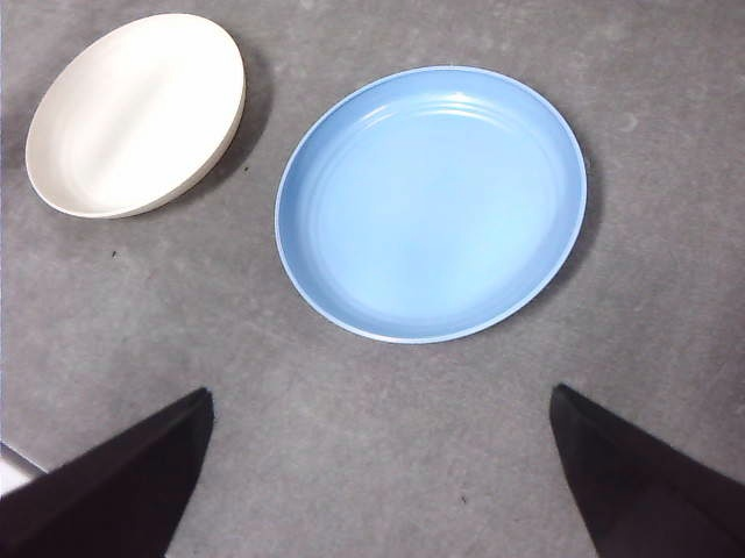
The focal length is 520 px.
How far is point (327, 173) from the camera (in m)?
0.378
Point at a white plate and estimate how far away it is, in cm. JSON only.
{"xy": [135, 113], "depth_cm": 45.1}
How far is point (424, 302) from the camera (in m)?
0.328
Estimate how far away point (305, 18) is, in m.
0.457
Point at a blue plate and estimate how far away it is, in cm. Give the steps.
Location: (432, 200)
Opposite edges: (275, 205), (586, 205)
Apparent span = 586 − 275 = 311 px
Real span ≈ 19.7 cm
Depth = focal length × real span ÷ apparent span = 520 × 19.7 ÷ 311 = 32.9 cm
